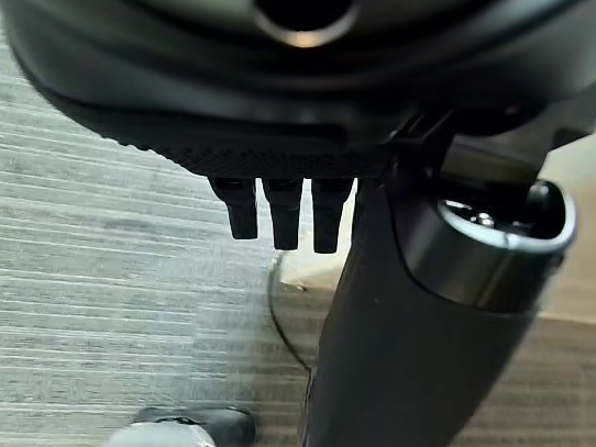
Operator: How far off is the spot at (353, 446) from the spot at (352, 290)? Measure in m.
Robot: 0.049 meters
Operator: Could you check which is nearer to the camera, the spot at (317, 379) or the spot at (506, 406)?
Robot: the spot at (317, 379)
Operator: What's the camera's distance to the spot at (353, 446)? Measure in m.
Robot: 0.090 meters
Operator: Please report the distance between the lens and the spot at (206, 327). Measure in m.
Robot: 0.584 meters
